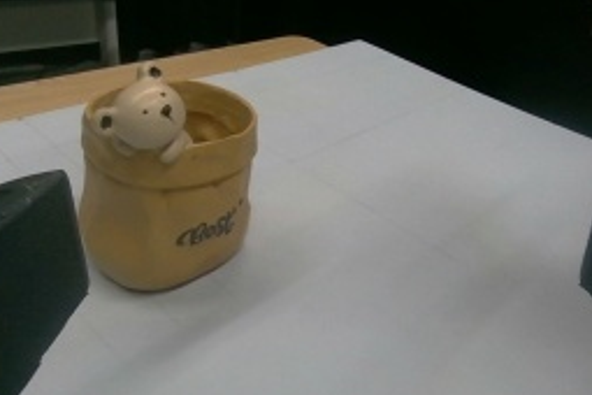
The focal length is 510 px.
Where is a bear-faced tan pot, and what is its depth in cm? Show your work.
Position in the image: (168, 189)
Edge pixels: (85, 176), (250, 180)
Size in pixels = √((250 - 85)² + (180 - 176)²) = 165 px
Real size ≈ 7.4 cm
Distance = focal length · real size / size in pixels = 510 · 7.4 / 165 = 22.9 cm
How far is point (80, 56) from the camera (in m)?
1.93
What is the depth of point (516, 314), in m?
0.28
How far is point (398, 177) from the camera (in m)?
0.37
